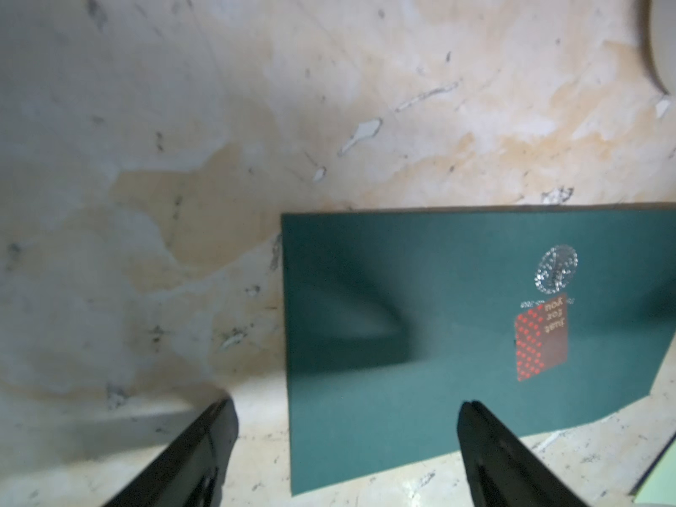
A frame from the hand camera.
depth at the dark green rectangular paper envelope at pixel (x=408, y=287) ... 9.9 cm
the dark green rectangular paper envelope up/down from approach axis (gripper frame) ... Up: 3.3 cm
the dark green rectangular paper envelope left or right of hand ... Right
